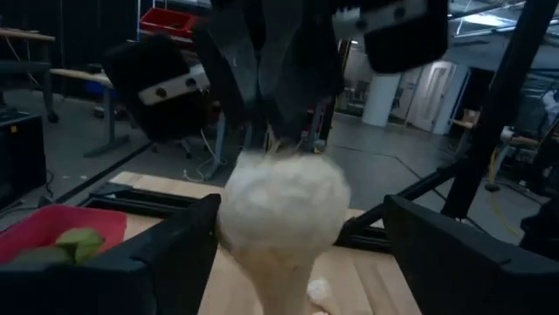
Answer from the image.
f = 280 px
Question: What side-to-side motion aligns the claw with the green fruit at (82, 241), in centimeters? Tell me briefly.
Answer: 29.6 centimetres to the left or so.

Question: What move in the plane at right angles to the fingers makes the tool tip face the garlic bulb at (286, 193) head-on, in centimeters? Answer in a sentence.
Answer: I'd say 0.9 centimetres to the left and 1.3 centimetres up.

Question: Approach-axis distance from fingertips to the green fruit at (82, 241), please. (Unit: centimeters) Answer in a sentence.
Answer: I'd say 24.0 centimetres.

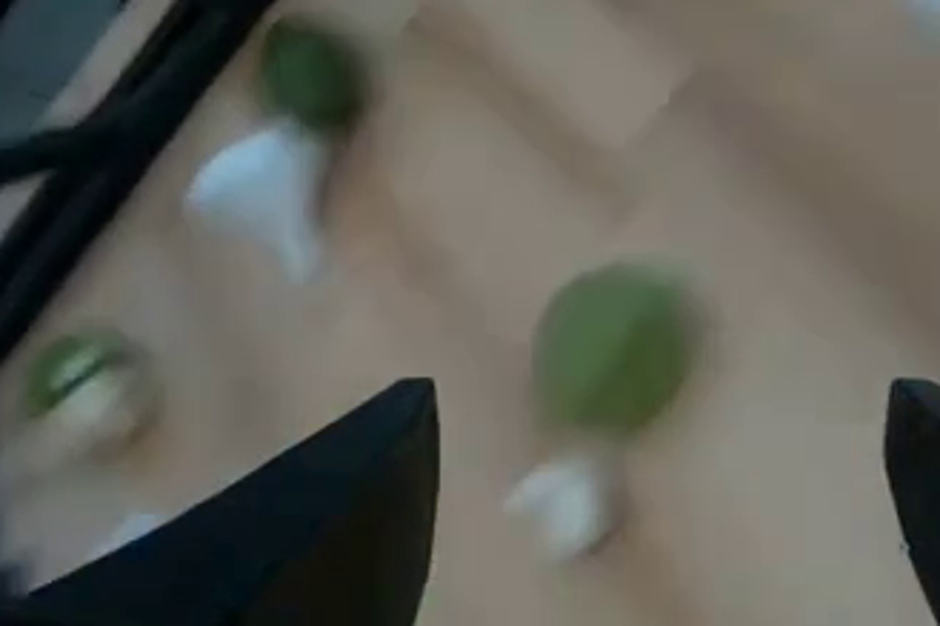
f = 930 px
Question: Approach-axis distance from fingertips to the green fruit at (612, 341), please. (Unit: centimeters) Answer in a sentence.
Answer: I'd say 18.0 centimetres.

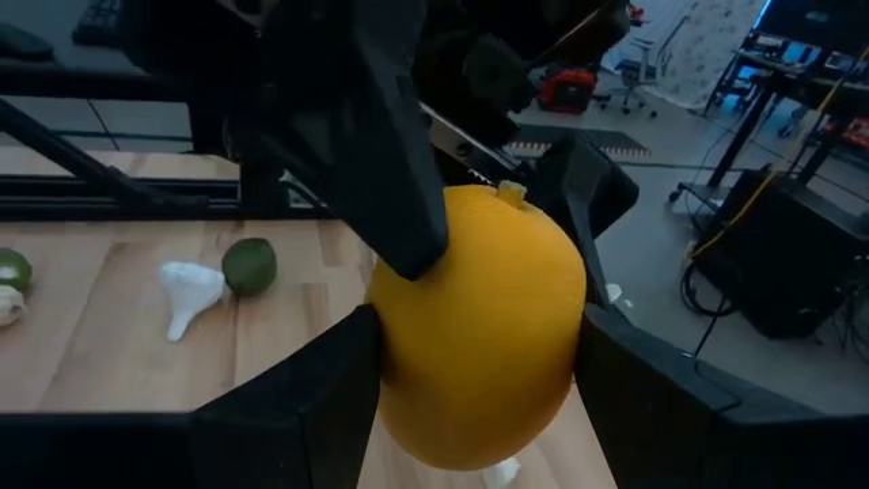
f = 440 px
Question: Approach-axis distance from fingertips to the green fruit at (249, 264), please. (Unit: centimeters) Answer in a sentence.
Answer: I'd say 32.1 centimetres.

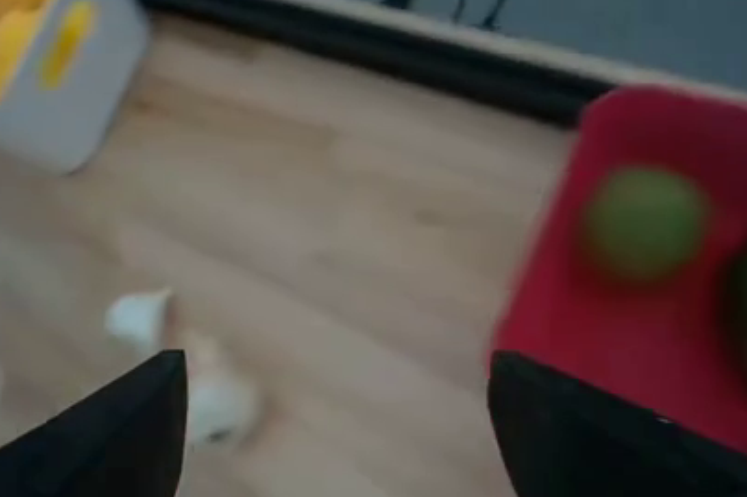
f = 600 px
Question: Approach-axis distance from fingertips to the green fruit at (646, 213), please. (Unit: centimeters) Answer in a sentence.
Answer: I'd say 10.9 centimetres.

